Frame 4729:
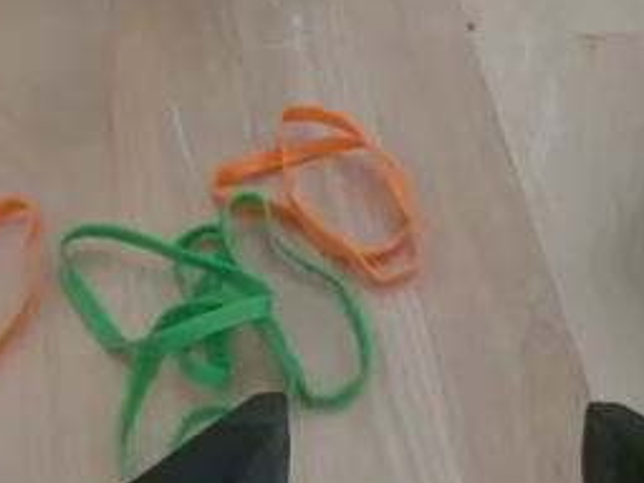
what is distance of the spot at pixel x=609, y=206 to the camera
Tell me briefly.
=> Depth: 293 mm.
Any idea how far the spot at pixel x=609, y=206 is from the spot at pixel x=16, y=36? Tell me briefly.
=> Around 225 mm.
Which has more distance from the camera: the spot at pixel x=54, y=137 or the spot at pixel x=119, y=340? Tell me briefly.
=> the spot at pixel x=54, y=137
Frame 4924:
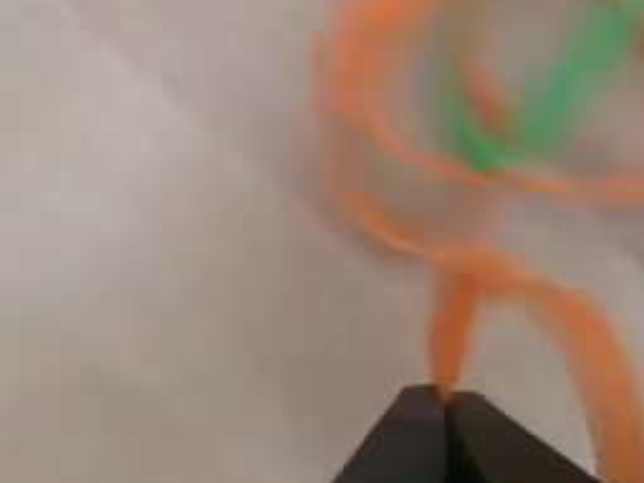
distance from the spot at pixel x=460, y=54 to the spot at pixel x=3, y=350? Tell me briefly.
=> Approximately 98 mm.
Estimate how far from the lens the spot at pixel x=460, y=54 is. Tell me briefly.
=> Approximately 146 mm.
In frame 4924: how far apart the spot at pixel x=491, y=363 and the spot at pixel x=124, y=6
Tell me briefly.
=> Estimated: 91 mm.
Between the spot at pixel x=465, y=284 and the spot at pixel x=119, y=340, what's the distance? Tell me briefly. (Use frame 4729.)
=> Looks like 112 mm.
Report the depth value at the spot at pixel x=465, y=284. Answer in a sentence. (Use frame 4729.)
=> The spot at pixel x=465, y=284 sits about 270 mm away.
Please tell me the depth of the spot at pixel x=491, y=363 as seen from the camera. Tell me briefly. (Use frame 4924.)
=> Around 149 mm.
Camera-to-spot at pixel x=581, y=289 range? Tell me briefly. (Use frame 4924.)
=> About 147 mm from the camera.
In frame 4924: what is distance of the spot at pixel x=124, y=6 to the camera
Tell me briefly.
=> Depth: 147 mm.
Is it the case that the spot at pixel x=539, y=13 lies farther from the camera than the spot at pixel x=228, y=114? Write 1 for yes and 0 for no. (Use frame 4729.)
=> 1
